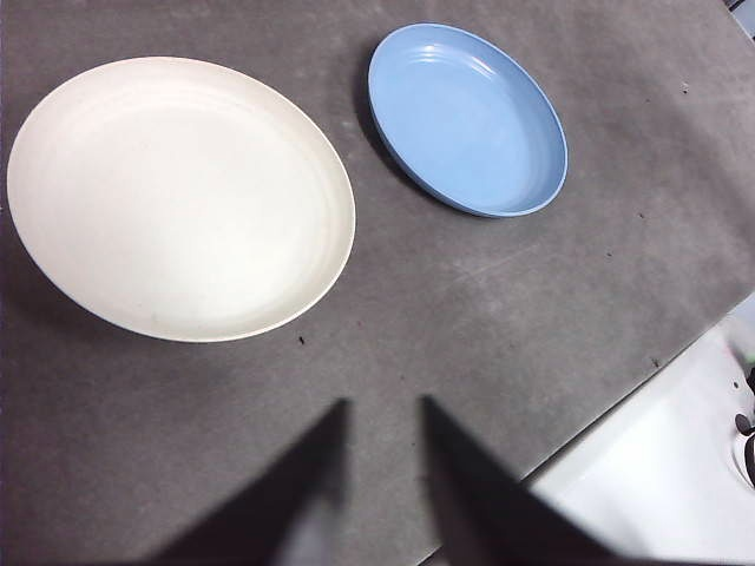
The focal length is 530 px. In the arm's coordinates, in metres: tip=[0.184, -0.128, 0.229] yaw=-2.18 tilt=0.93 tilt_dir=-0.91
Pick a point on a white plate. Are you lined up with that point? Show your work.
White plate: pixel (179, 197)
Spot straight below the gripper: (250, 516)
Error right in the picture ≈ -0.070 m
Error up in the picture ≈ 0.188 m
Picture right, in the arm's axes = (cos(yaw), sin(yaw)) = (cos(-2.18), sin(-2.18)) = (-0.572, -0.820)
Picture up, in the arm's axes = (-sin(yaw), cos(yaw)) = (0.820, -0.572)
Move = error right × picture right + error up × picture up = -0.070 × (-0.572, -0.820) + 0.188 × (0.820, -0.572) = (0.194, -0.050) m
Target = tip + move = (0.184, -0.128) + (0.194, -0.050) = (0.378, -0.178) m
Distance to move = √(0.194² + (-0.050)²) = 0.200 m
Lined up (within 0.02 m)? 0.200 ≥ 0.02, so no
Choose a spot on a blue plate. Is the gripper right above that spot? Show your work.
Blue plate: pixel (465, 120)
Spot straight below the gripper: (250, 516)
Error right in the picture ≈ 0.152 m
Error up in the picture ≈ 0.338 m
Picture right, in the arm's axes = (cos(yaw), sin(yaw)) = (cos(-2.18), sin(-2.18)) = (-0.572, -0.820)
Picture up, in the arm's axes = (-sin(yaw), cos(yaw)) = (0.820, -0.572)
Move = error right × picture right + error up × picture up = 0.152 × (-0.572, -0.820) + 0.338 × (0.820, -0.572) = (0.190, -0.318) m
Target = tip + move = (0.184, -0.128) + (0.190, -0.318) = (0.374, -0.446) m
Distance to move = √(0.190² + (-0.318)²) = 0.370 m
Lined up (within 0.02 m)? 0.370 ≥ 0.02, so no
